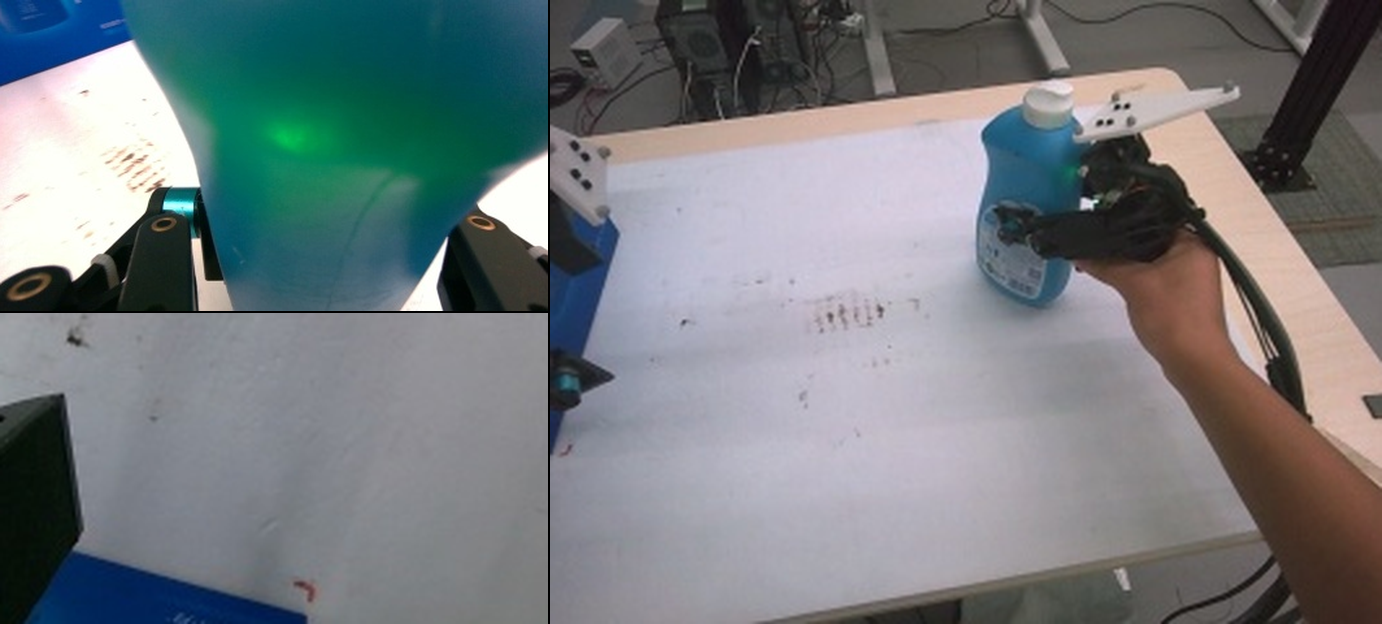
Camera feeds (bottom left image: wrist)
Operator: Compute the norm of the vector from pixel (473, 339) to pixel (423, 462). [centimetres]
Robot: Around 5.1 centimetres, point to point.
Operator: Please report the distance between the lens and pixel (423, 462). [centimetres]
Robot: Roughly 23.7 centimetres.
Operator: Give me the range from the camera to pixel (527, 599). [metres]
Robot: 0.249 metres.
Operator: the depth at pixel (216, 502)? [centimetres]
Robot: 25.0 centimetres or so.
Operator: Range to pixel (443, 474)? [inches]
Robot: That's 9.4 inches.
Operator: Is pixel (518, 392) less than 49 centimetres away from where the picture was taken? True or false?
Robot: true
